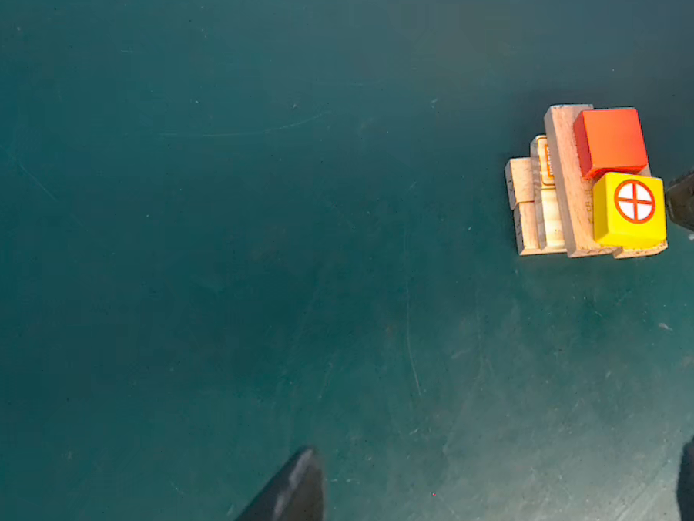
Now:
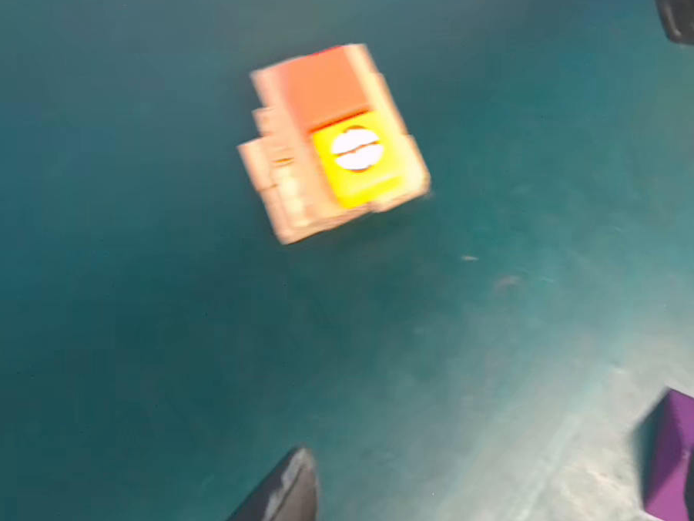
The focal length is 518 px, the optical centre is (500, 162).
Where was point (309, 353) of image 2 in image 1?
[517, 355]
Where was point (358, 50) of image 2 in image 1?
[636, 115]
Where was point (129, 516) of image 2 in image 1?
[353, 434]
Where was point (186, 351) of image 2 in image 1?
[424, 312]
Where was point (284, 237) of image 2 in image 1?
[523, 248]
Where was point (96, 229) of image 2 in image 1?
[382, 185]
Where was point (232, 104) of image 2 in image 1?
[501, 119]
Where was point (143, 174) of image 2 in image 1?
[425, 153]
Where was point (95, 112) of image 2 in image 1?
[402, 91]
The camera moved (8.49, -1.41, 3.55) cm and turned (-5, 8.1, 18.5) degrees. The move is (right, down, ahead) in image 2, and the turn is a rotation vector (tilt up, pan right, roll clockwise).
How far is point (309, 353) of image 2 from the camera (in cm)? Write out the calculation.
In image 1: (517, 355)
Lens distortion: small, but non-square pixels can throw off triangulation
Depth: about 24.2 cm
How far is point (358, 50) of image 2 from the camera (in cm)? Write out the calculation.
In image 1: (636, 115)
Lens distortion: small, but non-square pixels can throw off triangulation
Depth: about 24.2 cm
